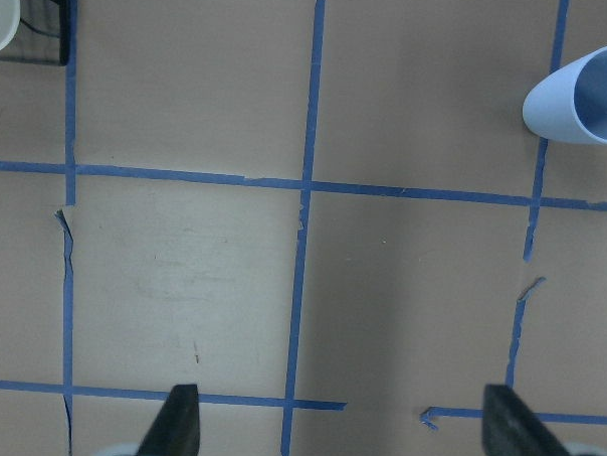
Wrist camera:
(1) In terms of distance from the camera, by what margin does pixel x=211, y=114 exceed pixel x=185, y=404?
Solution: approx. 0.336 metres
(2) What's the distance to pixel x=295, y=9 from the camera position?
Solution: approx. 0.456 metres
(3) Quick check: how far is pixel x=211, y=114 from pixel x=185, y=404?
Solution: approx. 0.378 metres
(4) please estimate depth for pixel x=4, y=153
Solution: approx. 0.467 metres
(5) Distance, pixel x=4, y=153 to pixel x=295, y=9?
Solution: approx. 0.325 metres
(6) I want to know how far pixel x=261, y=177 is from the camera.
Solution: approx. 0.477 metres
